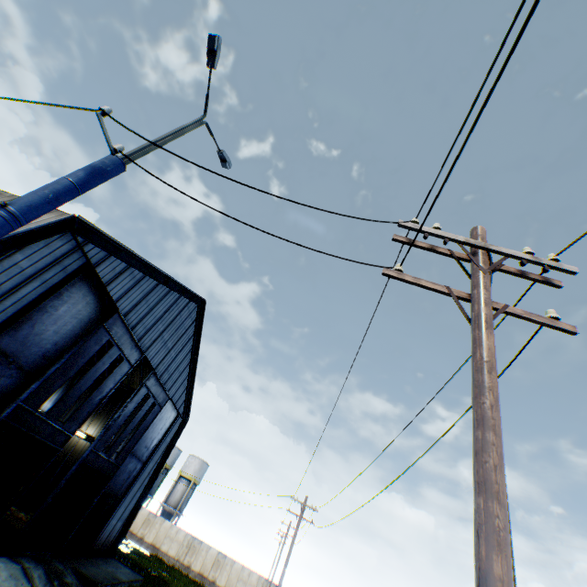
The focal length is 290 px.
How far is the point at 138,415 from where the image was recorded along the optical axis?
2084 centimetres

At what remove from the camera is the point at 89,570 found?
59.3ft

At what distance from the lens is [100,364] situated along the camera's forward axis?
15.8 meters

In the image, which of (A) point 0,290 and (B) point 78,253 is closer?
(A) point 0,290

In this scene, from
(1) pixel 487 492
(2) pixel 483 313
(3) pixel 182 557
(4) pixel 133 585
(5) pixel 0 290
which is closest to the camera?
(1) pixel 487 492

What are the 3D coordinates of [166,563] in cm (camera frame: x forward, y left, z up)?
(3831, 1658, -3526)

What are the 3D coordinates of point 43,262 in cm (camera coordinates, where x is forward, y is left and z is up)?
(1148, 977, 120)

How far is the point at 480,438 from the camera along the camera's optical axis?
245 centimetres

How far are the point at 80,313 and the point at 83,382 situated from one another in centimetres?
371

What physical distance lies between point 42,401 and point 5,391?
1492 mm

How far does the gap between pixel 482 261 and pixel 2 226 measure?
5.44 meters

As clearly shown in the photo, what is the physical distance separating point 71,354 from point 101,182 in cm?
1371

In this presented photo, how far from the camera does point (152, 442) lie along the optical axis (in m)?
24.3

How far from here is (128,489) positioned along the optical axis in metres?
22.8

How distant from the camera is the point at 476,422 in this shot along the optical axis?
2.56 m

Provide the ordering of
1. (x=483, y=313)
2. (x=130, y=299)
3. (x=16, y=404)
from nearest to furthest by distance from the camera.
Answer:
(x=483, y=313) < (x=16, y=404) < (x=130, y=299)

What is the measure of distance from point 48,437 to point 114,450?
6.29 meters

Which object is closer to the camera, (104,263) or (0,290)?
(0,290)

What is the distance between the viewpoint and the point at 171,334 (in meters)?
21.6

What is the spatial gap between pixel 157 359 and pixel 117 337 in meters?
5.08

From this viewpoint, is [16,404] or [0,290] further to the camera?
[16,404]

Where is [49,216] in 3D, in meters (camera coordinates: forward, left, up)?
(11.39, 9.49, 2.97)

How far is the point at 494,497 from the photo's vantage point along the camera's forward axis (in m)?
2.13
